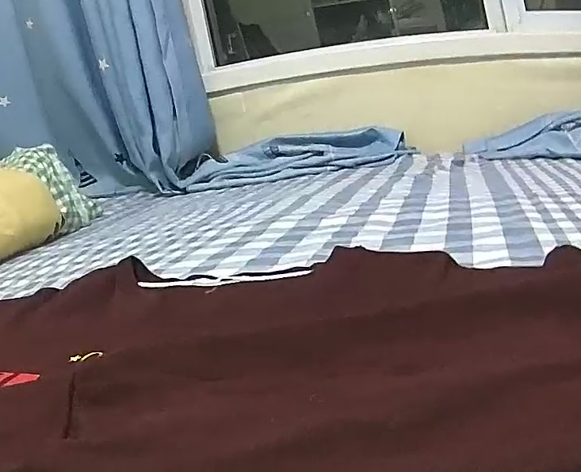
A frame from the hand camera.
Pixel (223,137) and the dark maroon T-shirt @ (272,387): which is further from the camera?
Answer: pixel (223,137)
Which one is closer up, pixel (272,148) or pixel (342,268)?
Answer: pixel (342,268)
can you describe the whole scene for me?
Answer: a dark maroon garment is spread out in the foreground on a bed with a blue and white checked sheet. a blue curtain with stars hangs on the left, next to a white-framed window above a pale yellow wall. there's also something yellow and a green checked cloth at the left edge.
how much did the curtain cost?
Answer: i can't tell its price from the photo.
which is nearer, pixel (415,17) or pixel (303,273)
Answer: pixel (303,273)
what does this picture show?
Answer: it shows a dark maroon piece of clothing laid out on a checked bed by a window with blue curtains.
please estimate depth for pixel (69,43)
Answer: around 59.3 inches
